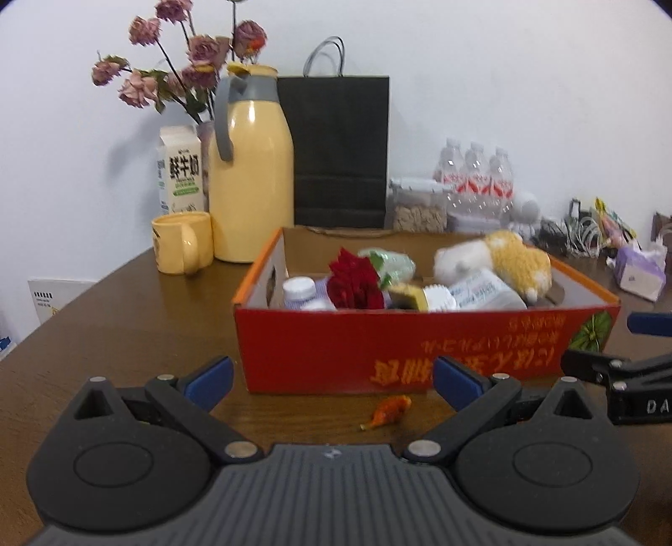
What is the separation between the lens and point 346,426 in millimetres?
184

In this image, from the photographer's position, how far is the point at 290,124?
0.53 metres

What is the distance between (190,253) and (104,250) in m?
0.58

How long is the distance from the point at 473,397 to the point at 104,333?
1.092ft

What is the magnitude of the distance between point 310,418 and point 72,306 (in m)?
0.35

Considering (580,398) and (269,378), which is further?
(269,378)

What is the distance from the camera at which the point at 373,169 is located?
0.55 meters

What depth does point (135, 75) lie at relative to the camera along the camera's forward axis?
0.36 metres

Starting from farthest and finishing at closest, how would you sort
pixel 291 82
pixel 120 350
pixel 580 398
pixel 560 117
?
pixel 560 117 → pixel 291 82 → pixel 120 350 → pixel 580 398

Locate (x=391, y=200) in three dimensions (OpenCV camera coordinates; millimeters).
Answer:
(112, -158, 598)

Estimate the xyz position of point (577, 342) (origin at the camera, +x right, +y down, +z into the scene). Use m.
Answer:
(0.204, 0.052, 0.201)

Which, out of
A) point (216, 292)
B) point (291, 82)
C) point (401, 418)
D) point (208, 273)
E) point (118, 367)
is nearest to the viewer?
point (401, 418)

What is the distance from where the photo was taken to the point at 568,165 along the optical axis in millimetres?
625

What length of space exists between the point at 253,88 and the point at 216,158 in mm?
119

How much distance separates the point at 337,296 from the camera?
23.0 centimetres

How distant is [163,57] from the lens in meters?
0.53

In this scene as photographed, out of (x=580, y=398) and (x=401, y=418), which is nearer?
(x=580, y=398)

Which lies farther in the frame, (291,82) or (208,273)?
(291,82)

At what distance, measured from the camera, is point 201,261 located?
0.43 meters

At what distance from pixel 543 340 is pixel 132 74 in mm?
659

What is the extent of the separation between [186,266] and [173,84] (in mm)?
389

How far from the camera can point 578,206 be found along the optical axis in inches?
25.16

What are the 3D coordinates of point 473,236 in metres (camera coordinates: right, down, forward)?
(0.187, -0.060, 0.391)
